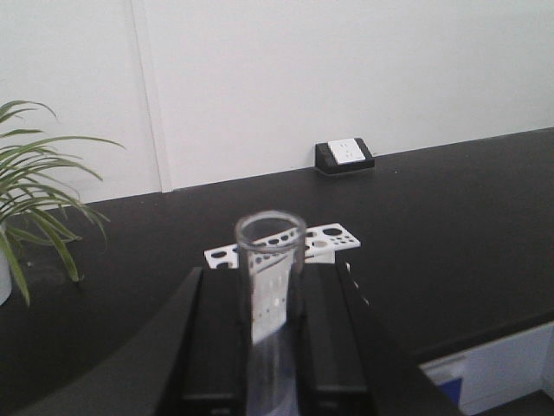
Q1. Is the spot at pixel column 276, row 373 nearer to the camera than the spot at pixel column 59, row 184, or the other way round?
A) the spot at pixel column 276, row 373
B) the spot at pixel column 59, row 184
A1. A) the spot at pixel column 276, row 373

Q2. Find which of the spot at pixel column 499, row 75 and the spot at pixel column 315, row 87 lies farther from the camera.
A) the spot at pixel column 499, row 75
B) the spot at pixel column 315, row 87
A2. A) the spot at pixel column 499, row 75

Q3. the depth at the spot at pixel column 430, row 115?
A) 51.9in
B) 12.5in
C) 106.0in
D) 25.4in
A3. A) 51.9in

Q4. depth check: the spot at pixel column 173, row 332 beyond the spot at pixel column 220, row 34?
A) No
B) Yes
A4. A) No

Q5. If you stretched a string from the spot at pixel column 430, row 115 straight to the spot at pixel column 59, row 184, how long would it be?
A) 180.0in
B) 110.6in
C) 68.0in
D) 41.8in
A5. D) 41.8in

